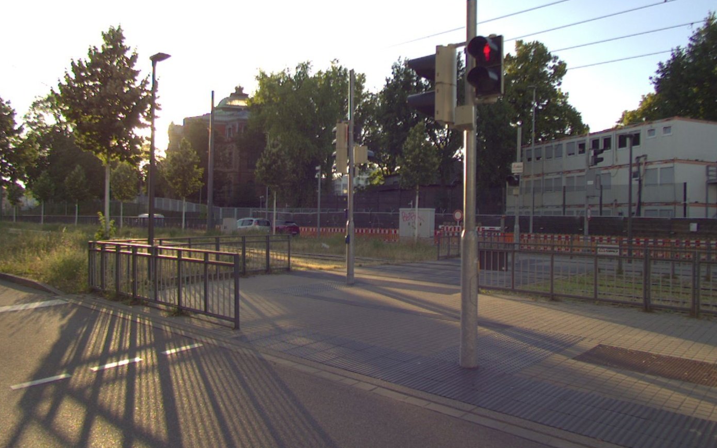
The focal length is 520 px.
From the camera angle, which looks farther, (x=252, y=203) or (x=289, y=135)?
(x=252, y=203)

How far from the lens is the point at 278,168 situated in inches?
1154

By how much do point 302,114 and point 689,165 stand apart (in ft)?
137

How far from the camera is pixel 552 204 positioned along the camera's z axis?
151ft

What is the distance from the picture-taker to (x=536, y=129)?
57444 mm

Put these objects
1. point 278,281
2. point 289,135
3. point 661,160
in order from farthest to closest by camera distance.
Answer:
point 289,135 → point 661,160 → point 278,281

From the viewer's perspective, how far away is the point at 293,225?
41.5 m

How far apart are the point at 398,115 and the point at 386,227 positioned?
30.3ft

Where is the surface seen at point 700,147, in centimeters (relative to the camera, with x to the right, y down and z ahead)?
(2311, -512, 3672)

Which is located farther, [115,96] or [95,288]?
[115,96]

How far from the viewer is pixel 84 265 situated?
1090 cm

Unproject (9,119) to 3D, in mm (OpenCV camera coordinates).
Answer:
(-13631, -3963, 19234)

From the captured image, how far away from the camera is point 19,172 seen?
20067mm

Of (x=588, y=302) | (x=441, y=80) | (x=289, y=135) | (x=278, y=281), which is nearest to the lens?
(x=441, y=80)

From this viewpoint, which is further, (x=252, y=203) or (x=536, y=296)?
(x=252, y=203)

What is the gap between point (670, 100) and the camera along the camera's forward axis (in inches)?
1785

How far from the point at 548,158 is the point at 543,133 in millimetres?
12457

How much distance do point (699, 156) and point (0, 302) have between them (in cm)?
4102

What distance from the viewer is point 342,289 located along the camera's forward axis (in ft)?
33.3

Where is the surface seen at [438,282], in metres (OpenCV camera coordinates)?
(1.84, 1.32, 12.22)

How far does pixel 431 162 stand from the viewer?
23088 millimetres

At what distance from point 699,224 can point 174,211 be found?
65497mm

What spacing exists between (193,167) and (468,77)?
34.3 meters
